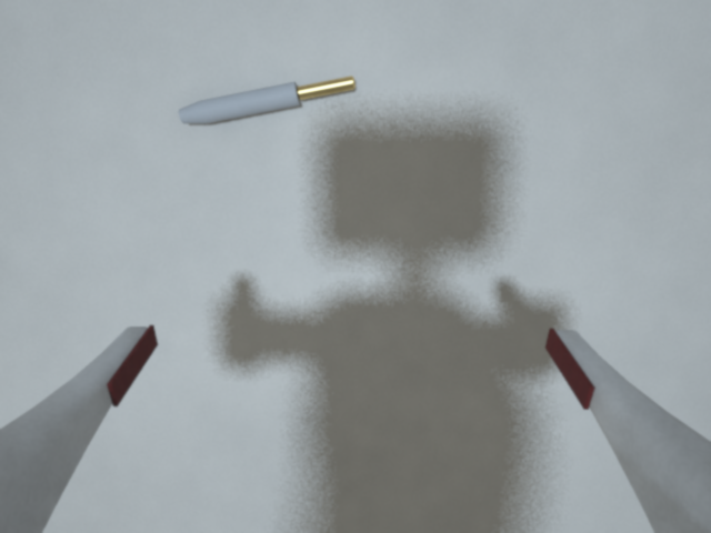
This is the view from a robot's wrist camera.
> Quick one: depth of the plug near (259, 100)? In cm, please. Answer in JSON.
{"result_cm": 13.8}
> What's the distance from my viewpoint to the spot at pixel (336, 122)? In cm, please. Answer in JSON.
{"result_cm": 14.5}
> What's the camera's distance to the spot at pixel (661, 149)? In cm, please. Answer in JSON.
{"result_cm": 14.3}
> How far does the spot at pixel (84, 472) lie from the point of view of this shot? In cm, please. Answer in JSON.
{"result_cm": 17.6}
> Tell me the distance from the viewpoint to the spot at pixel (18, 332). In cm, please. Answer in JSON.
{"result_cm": 16.4}
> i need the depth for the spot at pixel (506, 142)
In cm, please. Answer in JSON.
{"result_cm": 14.5}
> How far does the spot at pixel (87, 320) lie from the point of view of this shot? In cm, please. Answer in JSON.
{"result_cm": 16.2}
